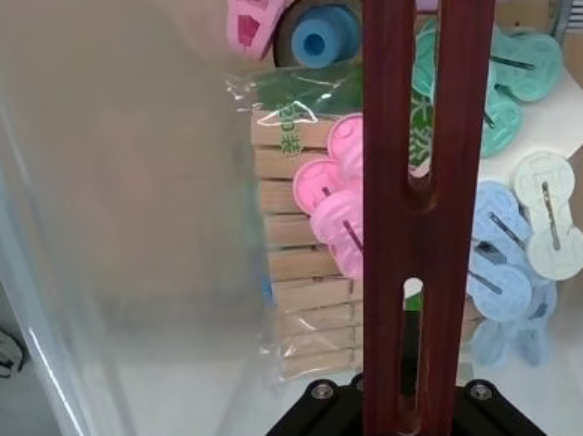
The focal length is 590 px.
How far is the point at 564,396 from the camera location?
381 mm

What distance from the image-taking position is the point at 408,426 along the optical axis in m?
0.129

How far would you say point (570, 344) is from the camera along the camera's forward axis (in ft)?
1.224

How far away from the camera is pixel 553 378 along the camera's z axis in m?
0.380

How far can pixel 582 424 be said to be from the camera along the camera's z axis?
38.6cm
